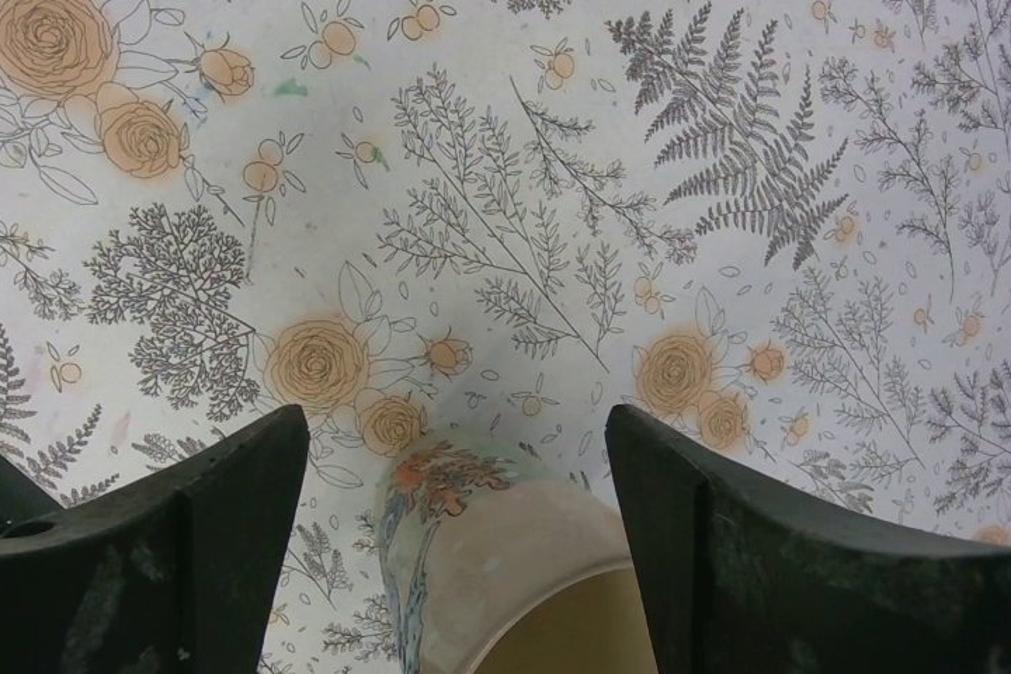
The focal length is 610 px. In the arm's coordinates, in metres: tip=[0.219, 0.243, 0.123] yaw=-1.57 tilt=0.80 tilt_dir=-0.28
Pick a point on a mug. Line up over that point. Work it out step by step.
Mug: pixel (504, 558)
Spot straight below the gripper: (387, 359)
Error right in the picture ≈ 0.012 m
Error up in the picture ≈ -0.036 m
Picture right, in the arm's axes = (cos(yaw), sin(yaw)) = (cos(-1.57), sin(-1.57)) = (0.001, -1.000)
Picture up, in the arm's axes = (-sin(yaw), cos(yaw)) = (1.000, 0.001)
Move = error right × picture right + error up × picture up = 0.012 × (0.001, -1.000) + (-0.036) × (1.000, 0.001) = (-0.036, -0.012) m
Goal = tip + move = (0.219, 0.243) + (-0.036, -0.012) = (0.183, 0.231) m
Length of the move = √((-0.036)² + (-0.012)²) = 0.038 m
Lined up to begin with (within 0.02 m)? 0.038 ≥ 0.02, so no
